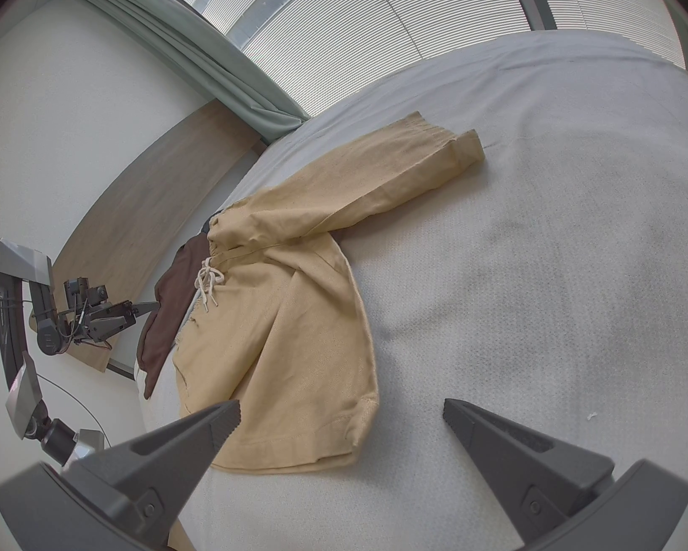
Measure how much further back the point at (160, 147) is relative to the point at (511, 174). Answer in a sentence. Relative to the point at (511, 174), the point at (160, 147) is further back by 64.4 centimeters.
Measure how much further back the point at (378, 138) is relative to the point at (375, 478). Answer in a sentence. Relative to the point at (375, 478), the point at (378, 138) is further back by 20.2 centimeters.
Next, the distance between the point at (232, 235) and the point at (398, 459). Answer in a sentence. The distance of the point at (232, 235) from the point at (398, 459) is about 32.8 centimeters.
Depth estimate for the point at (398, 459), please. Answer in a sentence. As far as I can tell, the point at (398, 459) is 7.9 centimeters from the camera.
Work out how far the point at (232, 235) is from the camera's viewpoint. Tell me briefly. The depth of the point at (232, 235) is 30.3 centimeters.
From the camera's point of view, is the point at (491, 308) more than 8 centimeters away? Yes.
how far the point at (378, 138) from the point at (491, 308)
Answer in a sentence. A straight line from the point at (378, 138) to the point at (491, 308) would be 28.0 centimeters long.
